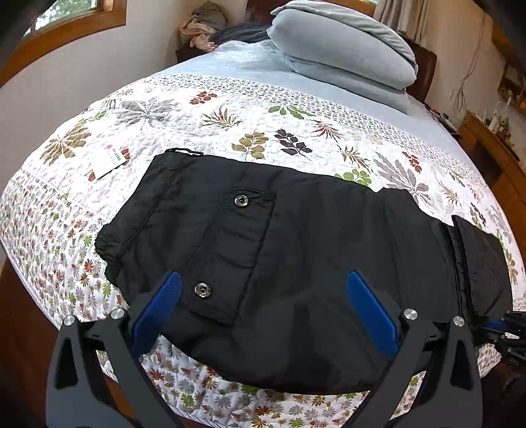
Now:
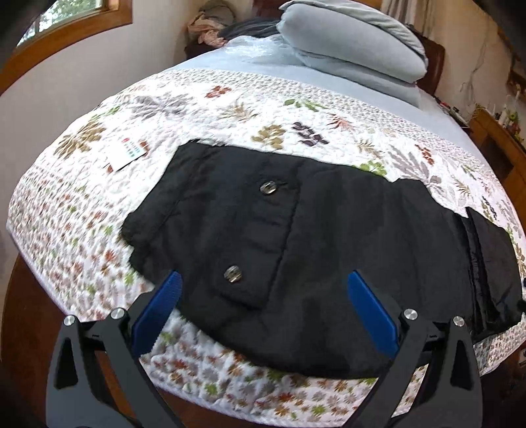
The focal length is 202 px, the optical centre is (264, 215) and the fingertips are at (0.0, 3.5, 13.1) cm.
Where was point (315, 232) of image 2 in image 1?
[288, 246]
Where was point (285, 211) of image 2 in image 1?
[259, 225]
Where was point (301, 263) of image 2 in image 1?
[274, 277]
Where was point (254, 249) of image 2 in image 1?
[225, 264]
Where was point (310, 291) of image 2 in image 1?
[284, 305]
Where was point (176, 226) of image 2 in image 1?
[150, 238]
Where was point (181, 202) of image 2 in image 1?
[155, 214]
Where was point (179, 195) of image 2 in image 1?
[153, 207]
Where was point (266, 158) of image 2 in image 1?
[243, 168]
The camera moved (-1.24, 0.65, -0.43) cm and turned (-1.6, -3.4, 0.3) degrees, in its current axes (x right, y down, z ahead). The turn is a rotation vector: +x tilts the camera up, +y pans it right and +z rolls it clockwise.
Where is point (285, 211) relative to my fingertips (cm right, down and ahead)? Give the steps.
In image 1: (259, 225)
Lens distortion: small
With the camera's turn undone = (259, 225) rotated by (1.6, 3.4, -0.3) degrees = (271, 219)
Parallax in x = 271 − 285 = -14 px
Pixels from centre = 271 − 264 = 7 px
Depth = (focal length × move right − pixels from centre × move ahead) ÷ parallax = (202 × (-1.24) − 7 × (-0.43)) ÷ (-14) = (-250.48 − (-3.01)) ÷ (-14) = -247.47 ÷ (-14) = 17.7 cm
Right of the camera = (x − centre x) × depth ÷ focal length = (285 − 264) × 17.7 ÷ 202 = 1.8 cm
Down from the camera = (y − centre y) × depth ÷ focal length = (211 − 215) × 17.7 ÷ 202 = -0.4 cm
From the fingertips = (right, down, depth) − fingertips = (1.8, -0.4, 17.7) − (0.0, 3.5, 13.1) = (1.8, -3.9, 4.6) cm
Between the fingers? no
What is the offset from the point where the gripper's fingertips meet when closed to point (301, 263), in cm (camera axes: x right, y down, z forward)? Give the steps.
In image 1: (274, 277)
Lens distortion: small
With the camera's turn undone = (274, 277) rotated by (1.6, 3.4, -0.3) degrees = (286, 271)
Parallax in x = 286 − 301 = -15 px
Pixels from centre = 286 − 264 = 22 px
Depth = (focal length × move right − pixels from centre × move ahead) ÷ parallax = (202 × (-1.24) − 22 × (-0.43)) ÷ (-15) = (-250.48 − (-9.46)) ÷ (-15) = -241.02 ÷ (-15) = 16.1 cm
Right of the camera ≈ 3.1 cm
Down from the camera ≈ 3.9 cm
From the fingertips = (right, down, depth) − fingertips = (3.1, 3.9, 16.1) − (0.0, 3.5, 13.1) = (3.1, 0.4, 3.0) cm
Between the fingers? no
